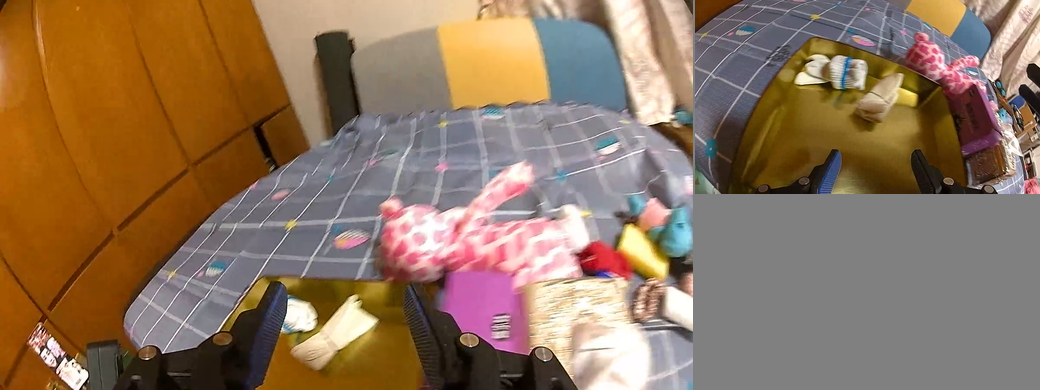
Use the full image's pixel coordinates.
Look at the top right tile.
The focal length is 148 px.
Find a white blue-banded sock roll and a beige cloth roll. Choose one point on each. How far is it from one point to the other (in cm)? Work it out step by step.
White blue-banded sock roll: at (840, 74), depth ≈ 20.3 cm
Beige cloth roll: at (879, 101), depth ≈ 22.5 cm
Difference across the image ≈ 6.7 cm
Depth difference = 22.5 − 20.3 = 2.2 cm
Total distance = √(difference across the image² + depth difference²) = √(6.7² + 2.2²) = 7.1 cm
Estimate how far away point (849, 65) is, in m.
0.202
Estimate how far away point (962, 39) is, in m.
0.867
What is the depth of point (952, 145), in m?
0.219
